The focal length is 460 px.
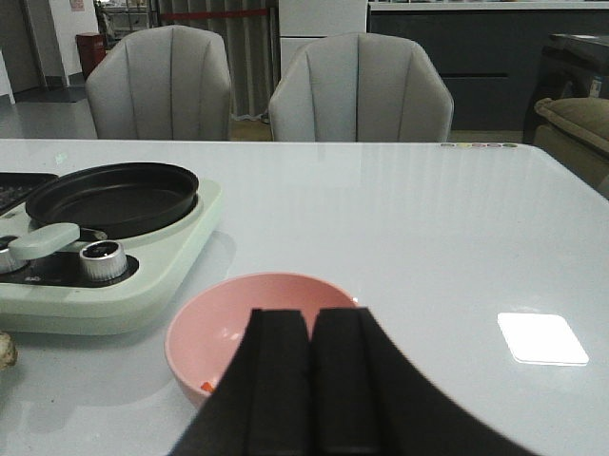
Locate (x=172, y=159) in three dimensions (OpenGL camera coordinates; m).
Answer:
(-0.240, 0.105, -0.824)

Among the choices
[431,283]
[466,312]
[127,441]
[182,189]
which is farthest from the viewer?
[182,189]

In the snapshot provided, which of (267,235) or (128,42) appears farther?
(128,42)

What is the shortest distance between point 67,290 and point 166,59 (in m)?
1.211

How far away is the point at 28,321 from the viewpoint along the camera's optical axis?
14.35 inches

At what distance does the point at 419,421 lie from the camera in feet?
0.232

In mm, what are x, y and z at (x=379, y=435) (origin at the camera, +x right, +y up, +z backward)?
(11, -35, -75)

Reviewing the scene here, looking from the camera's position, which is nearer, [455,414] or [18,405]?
[455,414]

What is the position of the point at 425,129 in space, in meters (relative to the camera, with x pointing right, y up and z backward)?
(0.287, 0.217, -1.143)

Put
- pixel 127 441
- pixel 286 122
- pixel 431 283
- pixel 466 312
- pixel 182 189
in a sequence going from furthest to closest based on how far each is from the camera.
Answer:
pixel 286 122 → pixel 182 189 → pixel 431 283 → pixel 466 312 → pixel 127 441

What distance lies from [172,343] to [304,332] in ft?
0.734

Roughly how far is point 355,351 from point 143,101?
4.973ft

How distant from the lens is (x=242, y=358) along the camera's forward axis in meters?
0.091

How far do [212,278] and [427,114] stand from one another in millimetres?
833

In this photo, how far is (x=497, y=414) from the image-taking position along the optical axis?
321 millimetres

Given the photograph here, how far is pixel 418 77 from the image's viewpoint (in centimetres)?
116.1

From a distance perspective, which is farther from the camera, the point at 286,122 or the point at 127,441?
the point at 286,122

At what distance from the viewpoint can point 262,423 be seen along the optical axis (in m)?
0.074

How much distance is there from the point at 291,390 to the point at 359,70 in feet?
3.996

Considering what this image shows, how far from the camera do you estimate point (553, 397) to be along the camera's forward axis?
0.334 meters

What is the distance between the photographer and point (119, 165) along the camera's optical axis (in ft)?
1.809

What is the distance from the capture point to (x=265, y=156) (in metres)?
0.843

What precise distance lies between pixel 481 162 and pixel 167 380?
0.645 m
